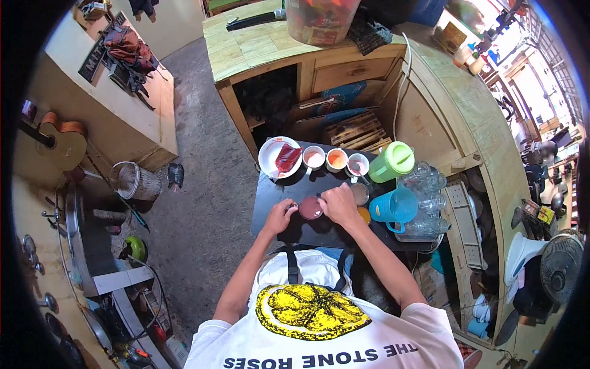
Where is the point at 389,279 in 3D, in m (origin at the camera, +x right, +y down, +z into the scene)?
(0.209, 0.226, 0.381)

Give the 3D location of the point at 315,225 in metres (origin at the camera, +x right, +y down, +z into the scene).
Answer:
(0.045, 0.145, 0.684)

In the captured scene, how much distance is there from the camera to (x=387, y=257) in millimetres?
389

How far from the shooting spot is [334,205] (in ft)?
1.524

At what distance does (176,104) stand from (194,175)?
87.5 cm

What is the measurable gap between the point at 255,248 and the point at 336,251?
0.308 m

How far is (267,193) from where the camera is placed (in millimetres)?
704

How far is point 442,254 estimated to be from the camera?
3.597ft

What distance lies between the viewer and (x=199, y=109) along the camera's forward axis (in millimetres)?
1535

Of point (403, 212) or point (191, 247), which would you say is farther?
point (191, 247)

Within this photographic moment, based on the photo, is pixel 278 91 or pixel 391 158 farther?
pixel 278 91

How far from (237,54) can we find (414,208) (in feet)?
2.515

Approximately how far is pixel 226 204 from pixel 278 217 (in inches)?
38.10

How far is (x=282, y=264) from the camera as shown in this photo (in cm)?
46.3

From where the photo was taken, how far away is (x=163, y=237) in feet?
4.152

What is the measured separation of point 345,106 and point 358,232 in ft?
2.429

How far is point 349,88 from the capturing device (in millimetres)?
778

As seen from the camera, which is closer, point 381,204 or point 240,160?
point 381,204

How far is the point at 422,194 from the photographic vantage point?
0.726m

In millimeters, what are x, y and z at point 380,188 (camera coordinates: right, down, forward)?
(318, 11, 728)

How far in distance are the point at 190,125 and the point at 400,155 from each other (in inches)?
68.42
